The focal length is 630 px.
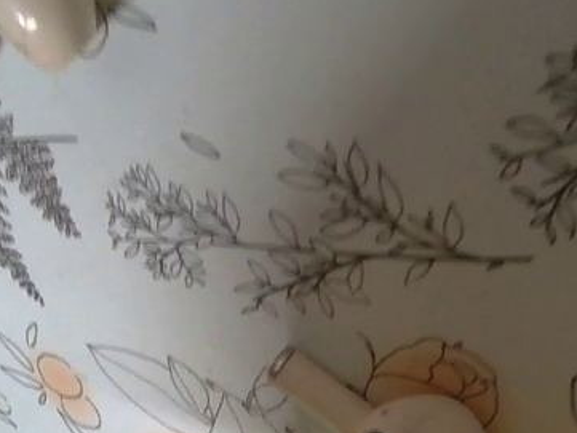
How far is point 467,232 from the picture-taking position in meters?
0.069

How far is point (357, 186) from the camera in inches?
2.88

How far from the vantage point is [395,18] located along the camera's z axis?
0.064 meters

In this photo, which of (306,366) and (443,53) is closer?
(443,53)

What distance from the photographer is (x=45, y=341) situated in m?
0.115

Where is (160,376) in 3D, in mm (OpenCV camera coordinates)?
(-21, 27, 104)

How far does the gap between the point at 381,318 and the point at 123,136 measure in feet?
0.138

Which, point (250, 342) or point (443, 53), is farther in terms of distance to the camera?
point (250, 342)

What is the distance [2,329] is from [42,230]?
0.098 feet

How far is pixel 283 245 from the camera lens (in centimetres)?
8.2

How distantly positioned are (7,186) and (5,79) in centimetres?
1.8

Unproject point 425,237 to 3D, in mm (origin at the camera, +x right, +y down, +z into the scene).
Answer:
(16, 2, 72)

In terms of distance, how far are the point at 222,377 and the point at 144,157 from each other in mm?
36

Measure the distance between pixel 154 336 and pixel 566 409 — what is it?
2.46 inches

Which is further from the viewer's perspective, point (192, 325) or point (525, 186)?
point (192, 325)

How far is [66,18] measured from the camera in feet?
0.236

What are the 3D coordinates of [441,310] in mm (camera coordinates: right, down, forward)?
(19, 11, 74)

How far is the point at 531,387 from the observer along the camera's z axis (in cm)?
7.2

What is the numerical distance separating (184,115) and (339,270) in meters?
0.028

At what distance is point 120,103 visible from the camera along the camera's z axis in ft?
0.278

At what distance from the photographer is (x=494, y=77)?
2.42 inches
